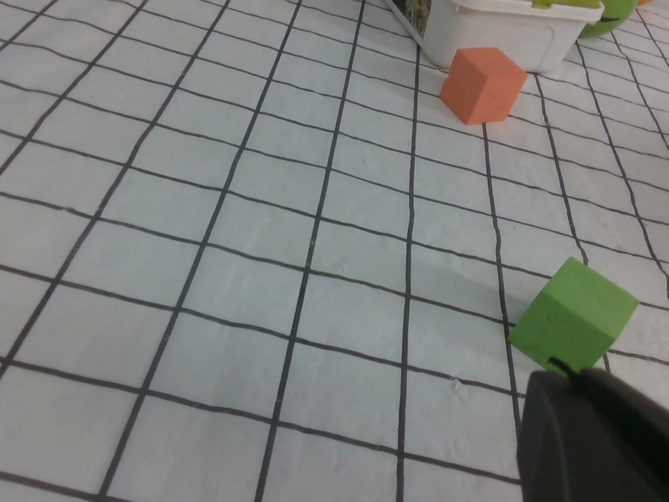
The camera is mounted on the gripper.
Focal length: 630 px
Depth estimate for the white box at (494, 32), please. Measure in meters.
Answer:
0.430 meters
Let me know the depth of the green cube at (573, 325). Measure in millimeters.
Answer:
254 millimeters
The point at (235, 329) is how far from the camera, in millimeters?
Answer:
245 millimeters
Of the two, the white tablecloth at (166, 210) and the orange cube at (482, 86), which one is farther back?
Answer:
the orange cube
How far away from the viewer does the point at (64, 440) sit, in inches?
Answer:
7.8 inches
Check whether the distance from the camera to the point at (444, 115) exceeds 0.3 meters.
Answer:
yes
